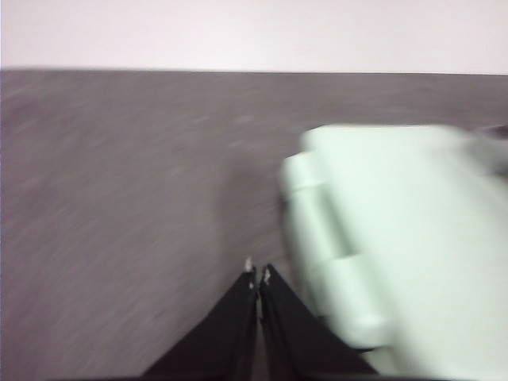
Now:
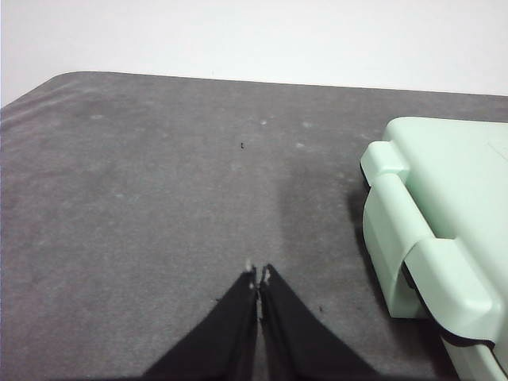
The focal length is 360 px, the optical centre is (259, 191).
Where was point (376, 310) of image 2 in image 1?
hidden
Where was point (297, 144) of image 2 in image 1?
[234, 143]
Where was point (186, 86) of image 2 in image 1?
[118, 79]
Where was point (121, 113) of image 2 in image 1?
[51, 118]
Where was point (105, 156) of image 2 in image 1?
[41, 171]
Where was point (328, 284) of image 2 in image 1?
hidden
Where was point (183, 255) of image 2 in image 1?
[129, 273]
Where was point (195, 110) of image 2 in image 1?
[130, 109]
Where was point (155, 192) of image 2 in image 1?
[97, 208]
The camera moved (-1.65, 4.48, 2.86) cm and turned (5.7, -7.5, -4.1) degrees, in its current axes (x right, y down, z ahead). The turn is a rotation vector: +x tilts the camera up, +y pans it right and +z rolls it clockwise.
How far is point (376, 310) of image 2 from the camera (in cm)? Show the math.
Match in image 1: hidden, so can't triangulate
Depth by eye: about 25.8 cm
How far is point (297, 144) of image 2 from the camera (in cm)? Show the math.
Match in image 1: (234, 143)
Lens distortion: small
Corrected for the turn = (234, 143) rotated by (-5.7, 7.5, 4.1) degrees = (283, 179)
Disparity in y = 179 - 144 = 35 px
Pixels from centre = 179 - 191 = -12 px
Depth = (focal length * move down - pixels from centre * move ahead) / disparity = (360 * 4.48 - (-12) * 2.86) / 35 = (1612.8 - (-34.32)) / 35 = 1647.12 / 35 = 47.1 cm
